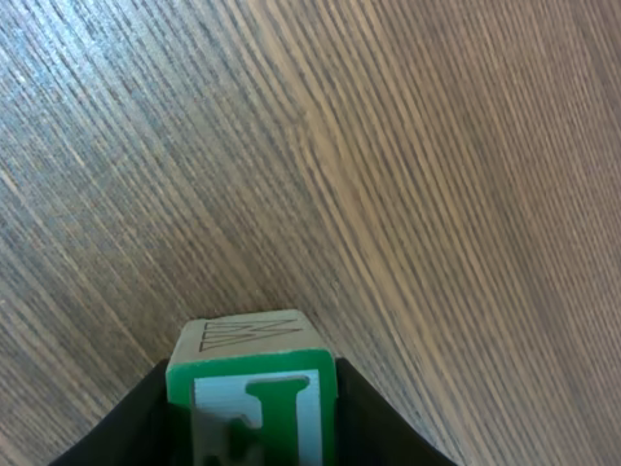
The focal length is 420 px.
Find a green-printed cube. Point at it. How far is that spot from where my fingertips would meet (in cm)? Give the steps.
Where the fingertips would meet: at (252, 382), depth: about 9.5 cm
Green-printed cube: at (251, 374), depth: about 7.0 cm
Ahead = object depth - fingertip depth = 7.0 - 9.5 = -2.5 cm
Right of the fingertips: about 0.0 cm
Down from the fingertips: about -1.0 cm
Distance = sqrt(ahead^2 + right^2 + down^2) = sqrt((-2.5)^2 + 0.0^2 + (-1.0)^2) = 2.7 cm
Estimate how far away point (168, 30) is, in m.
0.096
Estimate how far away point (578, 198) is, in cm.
13.4
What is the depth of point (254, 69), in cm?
10.2
